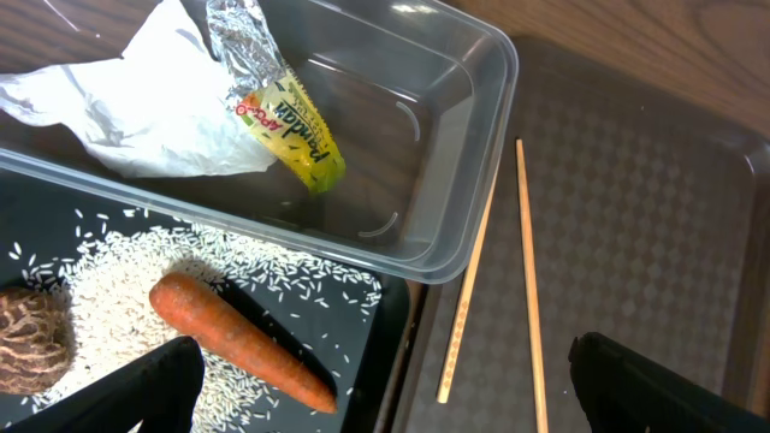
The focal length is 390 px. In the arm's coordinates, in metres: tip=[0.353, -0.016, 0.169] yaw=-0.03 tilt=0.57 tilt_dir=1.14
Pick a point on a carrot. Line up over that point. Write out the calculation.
Carrot: at (194, 310)
Going straight down, the gripper lands at: (323, 282)
Error right in the image ≈ -0.075 m
Error up in the image ≈ -0.013 m
Image right, in the arm's axes = (cos(yaw), sin(yaw)) = (cos(-0.03), sin(-0.03)) = (1.000, -0.030)
Image up, in the arm's axes = (-sin(yaw), cos(yaw)) = (0.030, 1.000)
Move = error right * image right + error up * image up = -0.075 * (1.000, -0.030) + (-0.013) * (0.030, 1.000) = (-0.075, -0.011) m
New position = tip + move = (0.353, -0.016) + (-0.075, -0.011) = (0.278, -0.027) m
Distance to move = sqrt((-0.075)^2 + (-0.011)^2) = 0.076 m
Lined up before moving (within 0.02 m)? 0.076 >= 0.02, so no
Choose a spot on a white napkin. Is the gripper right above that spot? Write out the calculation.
White napkin: at (137, 102)
Going straight down, the gripper lands at: (323, 282)
Error right in the image ≈ -0.113 m
Error up in the image ≈ 0.109 m
Image right, in the arm's axes = (cos(yaw), sin(yaw)) = (cos(-0.03), sin(-0.03)) = (1.000, -0.030)
Image up, in the arm's axes = (-sin(yaw), cos(yaw)) = (0.030, 1.000)
Move = error right * image right + error up * image up = -0.113 * (1.000, -0.030) + 0.109 * (0.030, 1.000) = (-0.110, 0.112) m
New position = tip + move = (0.353, -0.016) + (-0.110, 0.112) = (0.243, 0.096) m
Distance to move = sqrt((-0.110)^2 + 0.112^2) = 0.157 m
Lined up (within 0.02 m)? 0.157 >= 0.02, so no
